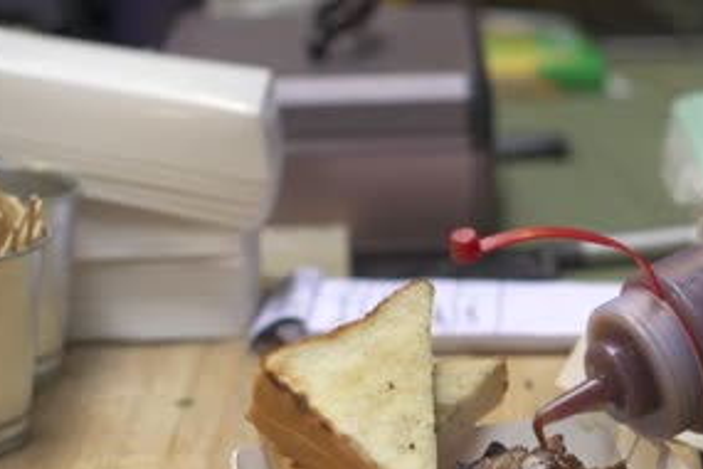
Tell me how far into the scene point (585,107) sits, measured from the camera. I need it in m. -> 1.844
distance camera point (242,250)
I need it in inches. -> 49.7
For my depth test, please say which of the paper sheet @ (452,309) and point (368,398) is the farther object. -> paper sheet @ (452,309)
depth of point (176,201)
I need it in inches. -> 48.9
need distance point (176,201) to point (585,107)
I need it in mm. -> 644
